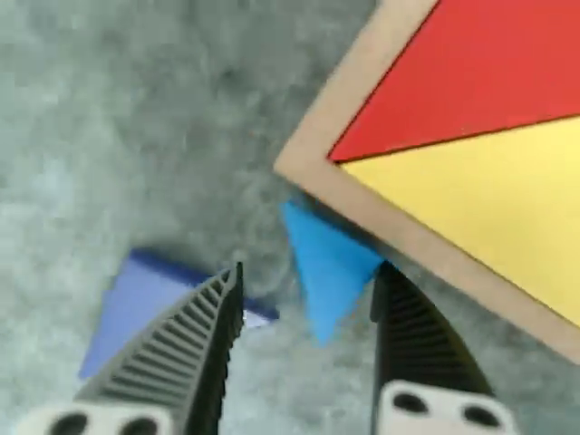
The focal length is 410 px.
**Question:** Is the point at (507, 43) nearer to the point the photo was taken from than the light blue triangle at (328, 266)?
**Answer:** yes

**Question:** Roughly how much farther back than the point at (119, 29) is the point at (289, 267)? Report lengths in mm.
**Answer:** 21mm

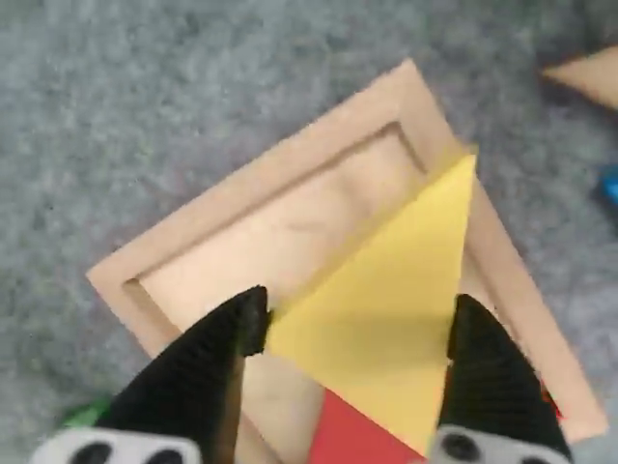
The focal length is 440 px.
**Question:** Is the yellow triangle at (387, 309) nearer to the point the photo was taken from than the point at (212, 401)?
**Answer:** no

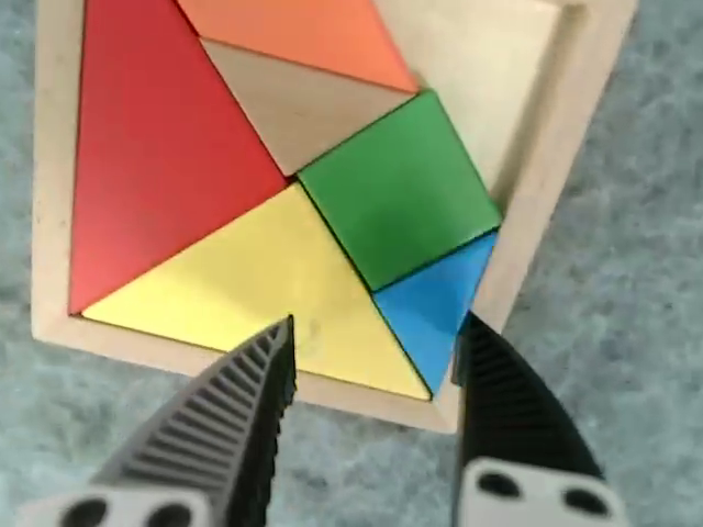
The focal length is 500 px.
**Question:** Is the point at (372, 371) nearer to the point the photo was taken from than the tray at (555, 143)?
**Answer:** no

